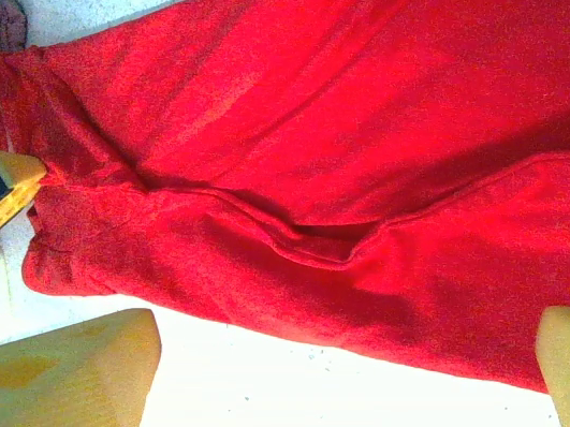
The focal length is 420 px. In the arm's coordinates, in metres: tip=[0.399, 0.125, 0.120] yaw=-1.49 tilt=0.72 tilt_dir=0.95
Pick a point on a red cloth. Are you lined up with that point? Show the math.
Red cloth: pixel (402, 142)
Spot straight below the gripper: (477, 251)
Offset right in the image ~ -0.033 m
Offset up in the image ~ 0.047 m
Image right, in the arm's axes = (cos(yaw), sin(yaw)) = (cos(-1.49), sin(-1.49)) = (0.081, -0.997)
Image up, in the arm's axes = (-sin(yaw), cos(yaw)) = (0.997, 0.081)
Move = offset right * image right + offset up * image up = -0.033 * (0.081, -0.997) + 0.047 * (0.997, 0.081) = (0.044, 0.037) m
New position = tip + move = (0.399, 0.125) + (0.044, 0.037) = (0.443, 0.162) m
Length of the move = sqrt(0.044**2 + 0.037**2) = 0.057 m
Lined up (within 0.02 m)? 0.057 >= 0.02, so no
